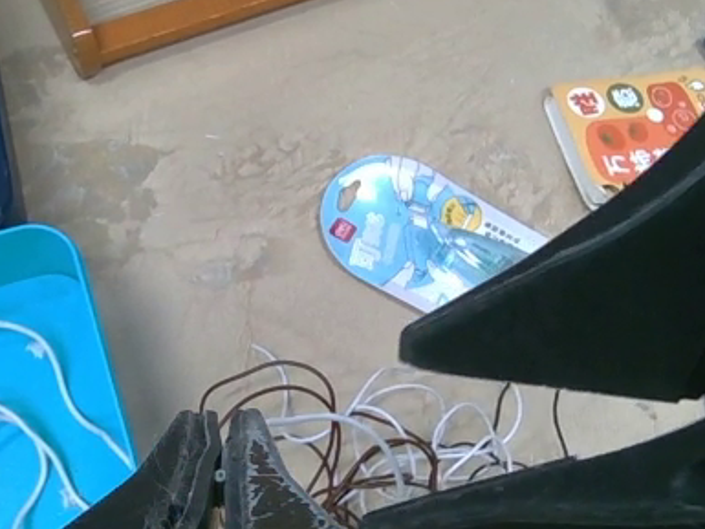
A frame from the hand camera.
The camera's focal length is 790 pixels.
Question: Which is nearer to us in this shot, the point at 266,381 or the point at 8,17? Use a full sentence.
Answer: Out of the point at 266,381 and the point at 8,17, closest to the camera is the point at 266,381.

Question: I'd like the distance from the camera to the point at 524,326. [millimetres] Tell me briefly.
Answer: The depth at the point at 524,326 is 205 mm.

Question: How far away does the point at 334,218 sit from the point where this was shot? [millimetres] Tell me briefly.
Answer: The depth of the point at 334,218 is 421 mm.

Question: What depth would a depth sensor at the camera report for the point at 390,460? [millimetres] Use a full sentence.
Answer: From the lens, the point at 390,460 is about 370 mm away.

